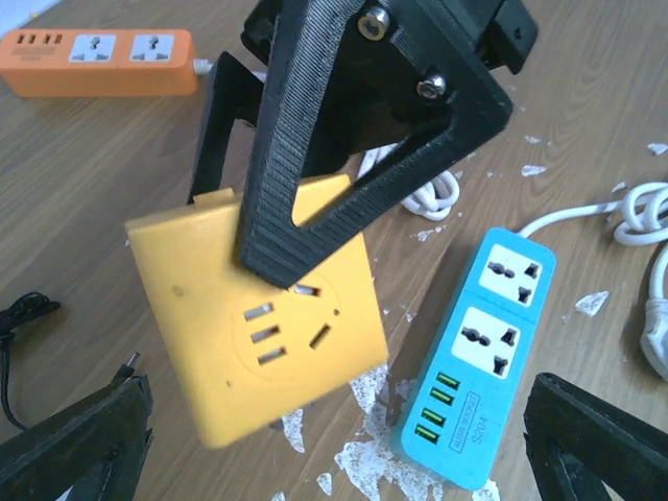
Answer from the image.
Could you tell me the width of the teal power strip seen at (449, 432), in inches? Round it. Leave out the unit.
2

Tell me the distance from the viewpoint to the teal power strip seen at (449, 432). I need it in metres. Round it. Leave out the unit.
0.22

